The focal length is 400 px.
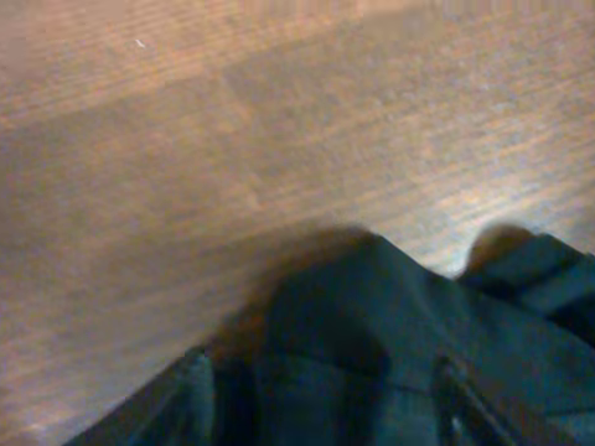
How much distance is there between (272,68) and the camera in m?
0.148

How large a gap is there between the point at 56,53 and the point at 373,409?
0.537 ft

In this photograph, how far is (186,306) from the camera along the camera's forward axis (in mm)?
148

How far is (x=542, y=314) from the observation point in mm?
146

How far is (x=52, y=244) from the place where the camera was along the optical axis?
0.144m

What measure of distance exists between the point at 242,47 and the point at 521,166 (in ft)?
0.385

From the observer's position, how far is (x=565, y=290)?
0.473ft

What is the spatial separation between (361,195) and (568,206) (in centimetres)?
8.7

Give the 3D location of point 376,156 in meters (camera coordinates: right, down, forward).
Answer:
(0.030, -0.025, 0.151)

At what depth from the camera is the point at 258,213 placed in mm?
149

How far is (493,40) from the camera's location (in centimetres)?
15.3

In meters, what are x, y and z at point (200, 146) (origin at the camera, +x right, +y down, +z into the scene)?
(-0.035, -0.027, 0.147)

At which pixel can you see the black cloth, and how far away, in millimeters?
[361, 321], 137 millimeters

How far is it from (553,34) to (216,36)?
0.133 m

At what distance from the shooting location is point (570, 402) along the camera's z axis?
14.4 centimetres
